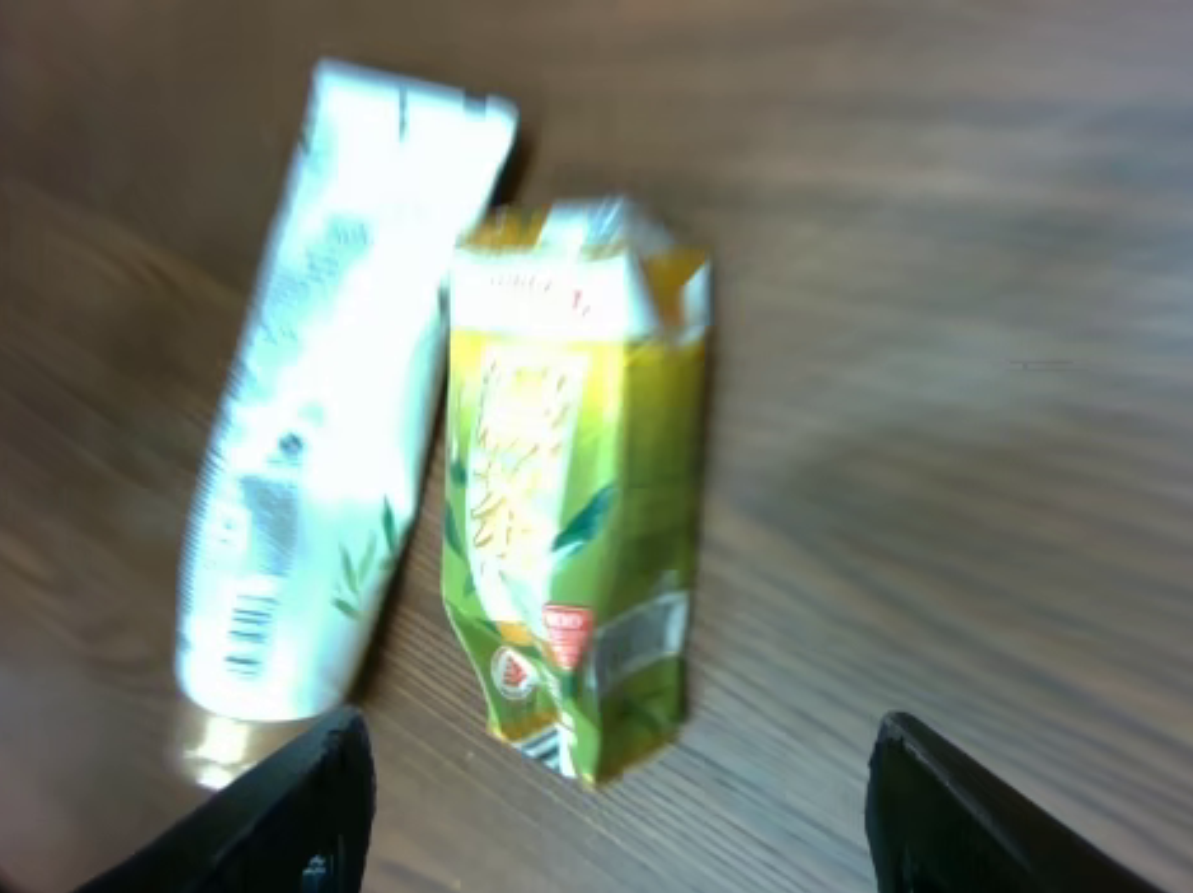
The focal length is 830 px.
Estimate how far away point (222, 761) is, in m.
0.247
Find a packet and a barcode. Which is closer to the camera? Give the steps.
Packet: at (576, 283), depth ≈ 18.7 cm
Barcode: at (253, 609), depth ≈ 23.8 cm
Compare the depths: 18.7 < 23.8
Closer: packet
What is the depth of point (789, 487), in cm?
21.1
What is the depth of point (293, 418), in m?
0.234
